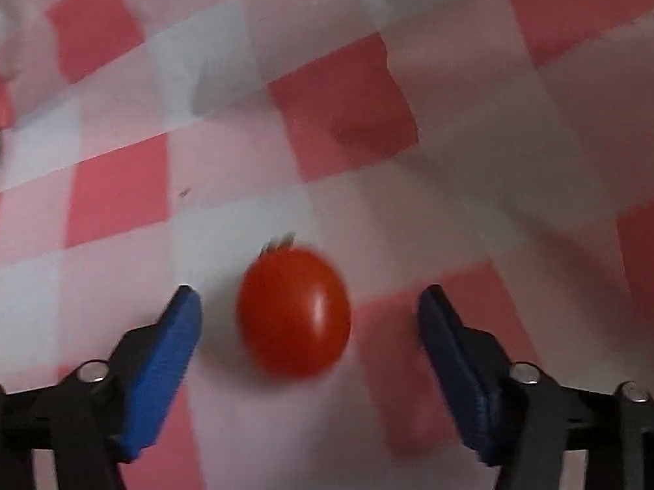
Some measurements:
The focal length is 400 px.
(1) The red fruit at <295, 308> — depth, in mm? Just the number.
Solution: 103
(2) The red-and-white checked cloth — depth, in mm? Just the number.
Solution: 118
(3) What gripper opening do I need for the red fruit at <295, 308>, in mm? Just the number.
Solution: 32
(4) If I drew a straight line from the red fruit at <295, 308> to the red-and-white checked cloth at <508, 47>, how long would it be, in mm? Just the number.
Solution: 108
